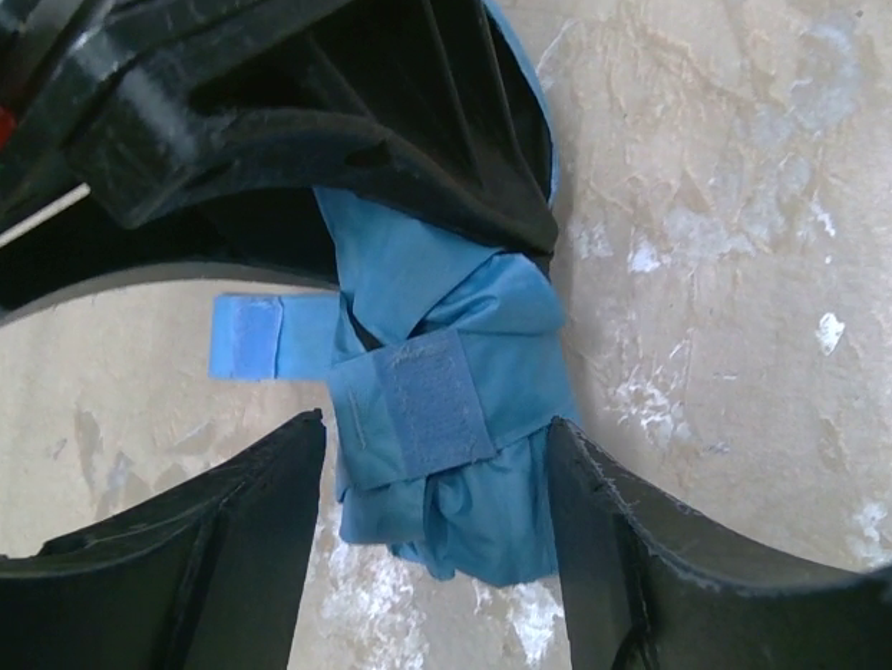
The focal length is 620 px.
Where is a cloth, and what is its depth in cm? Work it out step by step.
Pixel: (448, 398)
Opposite edges: (347, 542), (458, 237)
Size in pixels = sqrt((458 - 347)^2 + (542 - 237)^2) = 325 px
Real size: about 7.6 cm
Depth = focal length * real size / size in pixels = 620 * 7.6 / 325 = 14.5 cm
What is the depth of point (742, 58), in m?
0.18
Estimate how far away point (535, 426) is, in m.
0.14
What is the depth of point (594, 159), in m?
0.19
